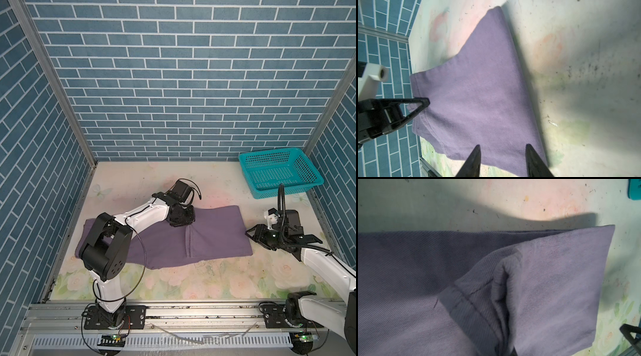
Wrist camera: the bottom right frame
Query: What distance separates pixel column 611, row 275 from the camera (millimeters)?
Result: Depth: 265 mm.
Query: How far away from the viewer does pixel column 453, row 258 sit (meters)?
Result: Around 0.119 m.
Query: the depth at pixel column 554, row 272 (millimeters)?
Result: 161 mm or so.
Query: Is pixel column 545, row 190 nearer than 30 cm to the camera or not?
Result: yes
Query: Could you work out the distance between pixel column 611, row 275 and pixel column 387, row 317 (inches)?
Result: Just about 16.0 in.
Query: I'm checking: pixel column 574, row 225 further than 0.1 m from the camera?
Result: yes
